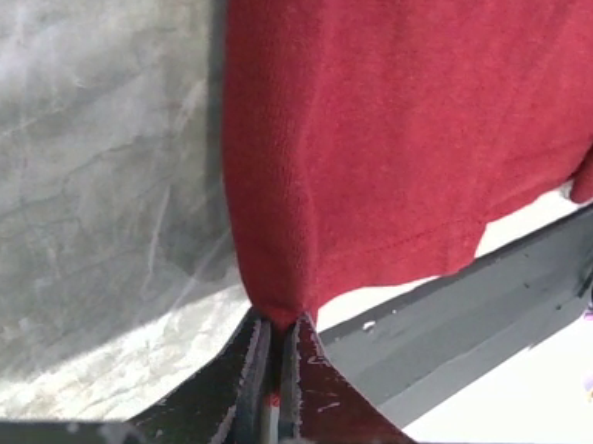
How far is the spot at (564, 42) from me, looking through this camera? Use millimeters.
178 millimeters
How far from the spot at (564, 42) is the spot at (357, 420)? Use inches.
5.7 inches
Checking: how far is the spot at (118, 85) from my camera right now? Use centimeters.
10.6 centimeters
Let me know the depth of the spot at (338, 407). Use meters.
0.084 meters
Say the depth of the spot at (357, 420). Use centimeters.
8.1 centimeters
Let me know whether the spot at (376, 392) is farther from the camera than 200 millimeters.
yes
